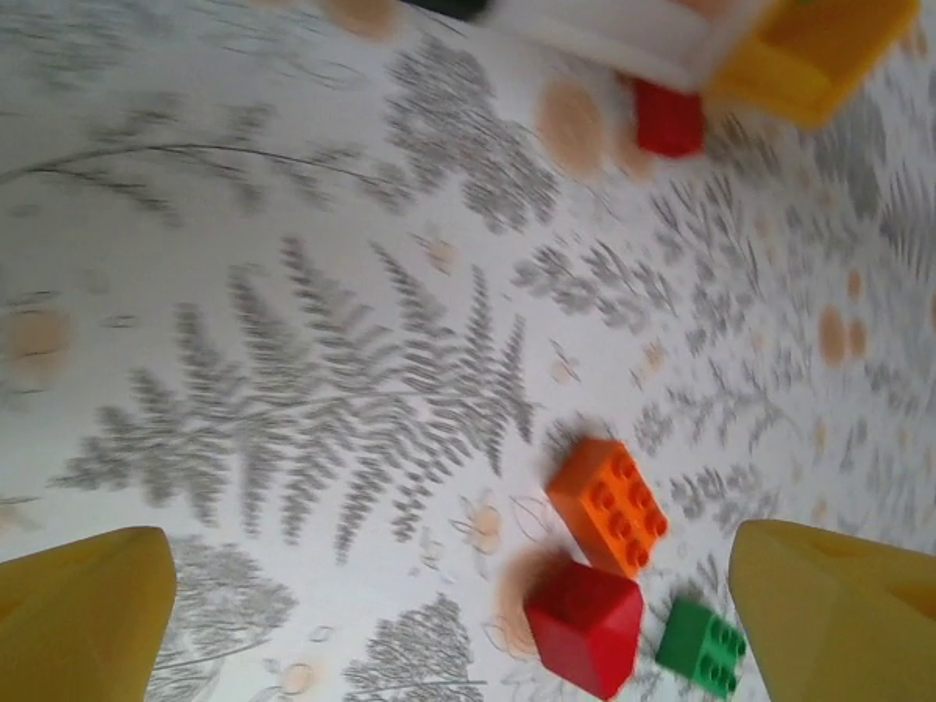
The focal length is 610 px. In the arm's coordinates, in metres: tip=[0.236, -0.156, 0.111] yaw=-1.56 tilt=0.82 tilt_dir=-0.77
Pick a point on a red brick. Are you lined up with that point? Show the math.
Red brick: pixel (584, 624)
Going straight down, the gripper lands at: (243, 477)
Offset right in the picture: about 0.112 m
Offset up in the picture: about -0.059 m
Picture right, in the arm's axes = (cos(yaw), sin(yaw)) = (cos(-1.56), sin(-1.56)) = (0.011, -1.000)
Picture up, in the arm's axes = (-sin(yaw), cos(yaw)) = (1.000, 0.011)
Move = offset right * picture right + offset up * picture up = 0.112 * (0.011, -1.000) + (-0.059) * (1.000, 0.011) = (-0.058, -0.113) m
New position = tip + move = (0.236, -0.156) + (-0.058, -0.113) = (0.178, -0.269) m
Distance to move = sqrt((-0.058)^2 + (-0.113)^2) = 0.127 m
Lined up (within 0.02 m)? 0.127 >= 0.02, so no
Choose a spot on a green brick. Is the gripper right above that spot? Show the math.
Green brick: pixel (702, 645)
Going straight down, the gripper lands at: (243, 477)
Offset right in the picture: about 0.198 m
Offset up in the picture: about -0.090 m
Picture right, in the arm's axes = (cos(yaw), sin(yaw)) = (cos(-1.56), sin(-1.56)) = (0.011, -1.000)
Picture up, in the arm's axes = (-sin(yaw), cos(yaw)) = (1.000, 0.011)
Move = offset right * picture right + offset up * picture up = 0.198 * (0.011, -1.000) + (-0.090) * (1.000, 0.011) = (-0.088, -0.199) m
New position = tip + move = (0.236, -0.156) + (-0.088, -0.199) = (0.148, -0.355) m
Distance to move = sqrt((-0.088)^2 + (-0.199)^2) = 0.218 m
Lined up (within 0.02 m)? 0.218 >= 0.02, so no
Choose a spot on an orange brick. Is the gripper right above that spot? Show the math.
Orange brick: pixel (609, 503)
Going straight down, the gripper lands at: (243, 477)
Offset right in the picture: about 0.133 m
Offset up in the picture: about -0.020 m
Picture right, in the arm's axes = (cos(yaw), sin(yaw)) = (cos(-1.56), sin(-1.56)) = (0.011, -1.000)
Picture up, in the arm's axes = (-sin(yaw), cos(yaw)) = (1.000, 0.011)
Move = offset right * picture right + offset up * picture up = 0.133 * (0.011, -1.000) + (-0.020) * (1.000, 0.011) = (-0.019, -0.133) m
New position = tip + move = (0.236, -0.156) + (-0.019, -0.133) = (0.217, -0.289) m
Distance to move = sqrt((-0.019)^2 + (-0.133)^2) = 0.134 m
Lined up (within 0.02 m)? 0.134 >= 0.02, so no
